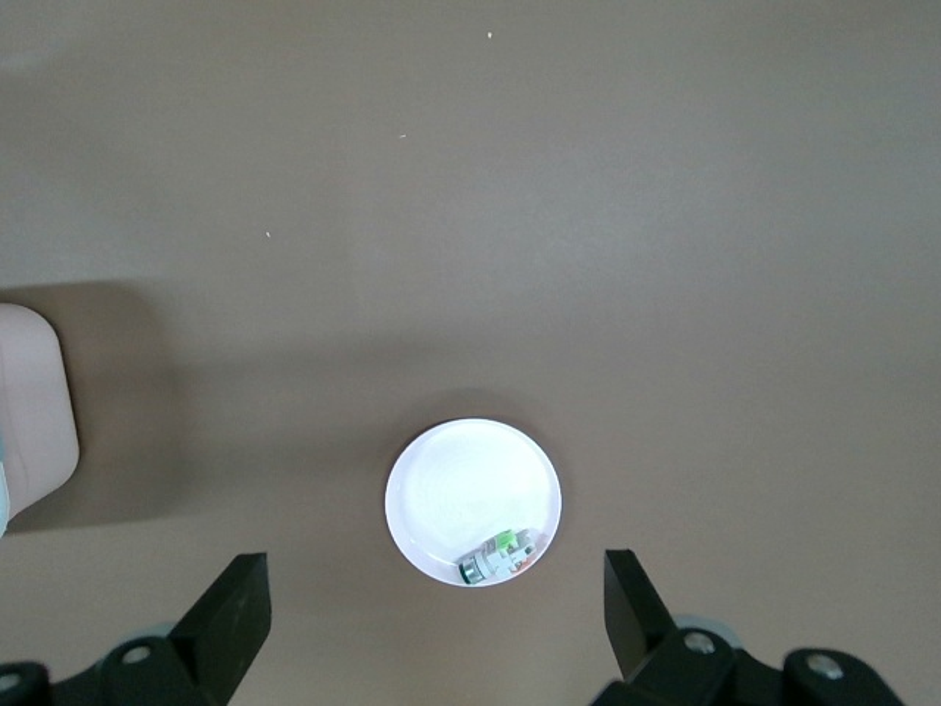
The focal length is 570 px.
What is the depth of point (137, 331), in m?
0.59
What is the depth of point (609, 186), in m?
0.57
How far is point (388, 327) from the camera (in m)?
0.59
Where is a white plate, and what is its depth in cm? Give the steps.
Pixel: (472, 478)
Opposite edges: (389, 522), (556, 475)
Size in pixels = √((556 - 389)² + (522 - 475)²) = 173 px
True size ≈ 18.3 cm
Distance = focal length · true size / size in pixels = 570 · 18.3 / 173 = 60.3 cm
